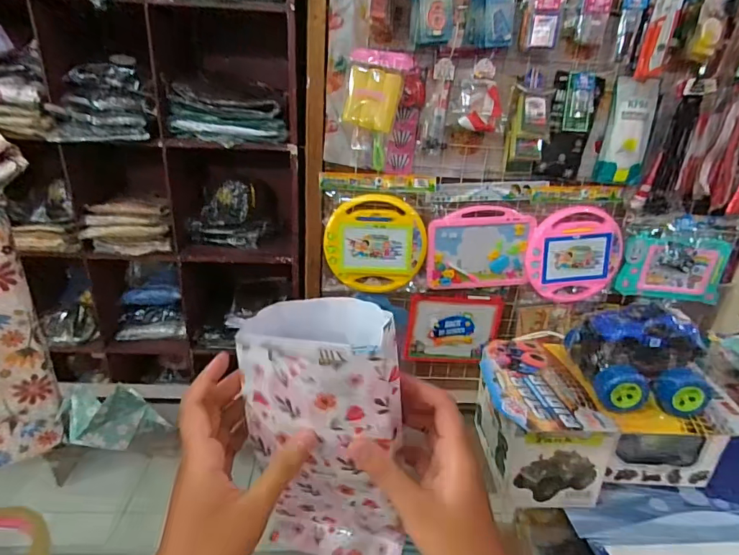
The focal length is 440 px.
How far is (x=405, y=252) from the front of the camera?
122.5 cm

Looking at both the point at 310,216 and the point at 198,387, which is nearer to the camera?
the point at 198,387

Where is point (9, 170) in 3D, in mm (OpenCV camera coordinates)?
(-276, -82, 339)

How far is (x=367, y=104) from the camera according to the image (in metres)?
1.014

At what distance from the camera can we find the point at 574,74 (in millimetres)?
1035

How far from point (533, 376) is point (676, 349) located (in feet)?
0.386

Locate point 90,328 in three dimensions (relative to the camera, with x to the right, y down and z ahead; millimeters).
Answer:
(-877, 162, 1390)

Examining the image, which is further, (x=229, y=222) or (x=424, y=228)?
(x=229, y=222)

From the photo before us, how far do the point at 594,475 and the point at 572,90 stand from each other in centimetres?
94.8

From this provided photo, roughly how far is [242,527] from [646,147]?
122.5 centimetres

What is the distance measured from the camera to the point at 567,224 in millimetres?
1202

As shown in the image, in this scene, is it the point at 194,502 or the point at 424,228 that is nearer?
the point at 194,502

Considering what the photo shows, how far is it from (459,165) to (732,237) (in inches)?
30.39

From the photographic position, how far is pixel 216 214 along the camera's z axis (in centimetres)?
131.0

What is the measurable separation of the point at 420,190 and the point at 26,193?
1205mm

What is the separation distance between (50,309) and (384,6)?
1.425 metres

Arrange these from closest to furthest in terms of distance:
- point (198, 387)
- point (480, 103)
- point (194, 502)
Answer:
point (194, 502)
point (198, 387)
point (480, 103)

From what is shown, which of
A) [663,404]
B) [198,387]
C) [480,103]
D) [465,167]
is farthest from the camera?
[465,167]

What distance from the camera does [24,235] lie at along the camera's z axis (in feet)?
3.985

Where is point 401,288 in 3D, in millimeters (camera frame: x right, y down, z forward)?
(93, 32, 1284)

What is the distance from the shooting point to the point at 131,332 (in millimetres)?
1442

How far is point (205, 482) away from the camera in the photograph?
255 millimetres

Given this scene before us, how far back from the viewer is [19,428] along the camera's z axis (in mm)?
393
